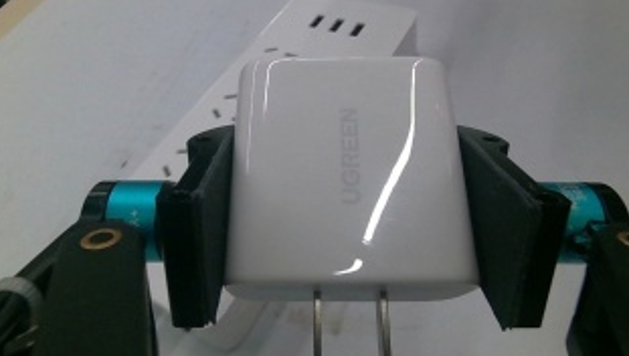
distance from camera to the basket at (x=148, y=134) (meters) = not found
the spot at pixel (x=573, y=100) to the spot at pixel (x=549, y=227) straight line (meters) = 0.207
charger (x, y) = (x=344, y=179)
